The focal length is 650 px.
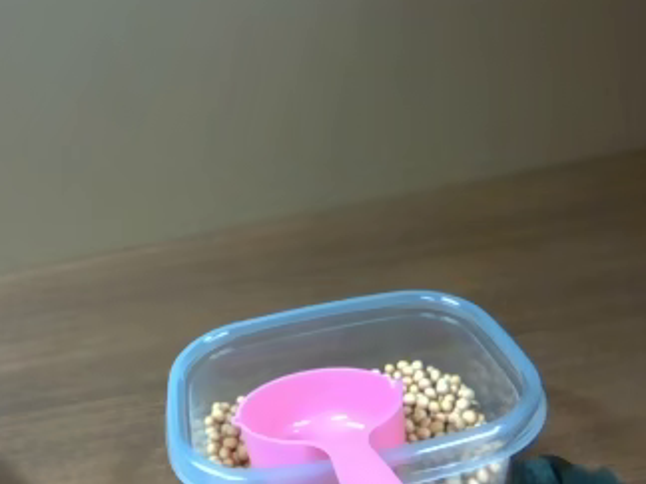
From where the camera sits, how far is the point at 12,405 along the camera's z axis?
40.9 centimetres

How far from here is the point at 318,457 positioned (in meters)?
0.256

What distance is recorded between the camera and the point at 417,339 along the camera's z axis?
354mm

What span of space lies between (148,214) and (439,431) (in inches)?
15.03

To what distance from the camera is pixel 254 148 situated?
60.5 cm

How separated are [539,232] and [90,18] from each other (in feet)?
1.350

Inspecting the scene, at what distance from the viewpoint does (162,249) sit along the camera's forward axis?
606mm

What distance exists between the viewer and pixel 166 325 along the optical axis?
48.3 centimetres

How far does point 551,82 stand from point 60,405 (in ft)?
1.713

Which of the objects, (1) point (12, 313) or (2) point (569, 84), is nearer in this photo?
(1) point (12, 313)

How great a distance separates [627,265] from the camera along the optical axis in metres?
0.503

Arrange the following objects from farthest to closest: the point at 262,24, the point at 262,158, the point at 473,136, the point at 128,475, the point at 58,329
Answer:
the point at 473,136 > the point at 262,158 > the point at 262,24 > the point at 58,329 > the point at 128,475

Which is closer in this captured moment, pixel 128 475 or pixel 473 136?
pixel 128 475

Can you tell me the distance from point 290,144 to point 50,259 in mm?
259

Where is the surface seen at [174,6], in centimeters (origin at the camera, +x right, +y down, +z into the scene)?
(-12.6, -20.0, 53.6)

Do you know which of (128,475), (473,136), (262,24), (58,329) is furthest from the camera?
(473,136)

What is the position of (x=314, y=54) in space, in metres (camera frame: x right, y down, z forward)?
(-0.010, -0.166, 0.582)

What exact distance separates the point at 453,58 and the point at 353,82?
0.093m

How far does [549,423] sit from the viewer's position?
364 mm

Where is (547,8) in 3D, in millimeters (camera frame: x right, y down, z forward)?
(195, -208, 617)

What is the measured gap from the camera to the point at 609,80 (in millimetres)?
661

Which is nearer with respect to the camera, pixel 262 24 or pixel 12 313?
pixel 12 313

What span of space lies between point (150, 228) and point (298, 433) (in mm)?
358
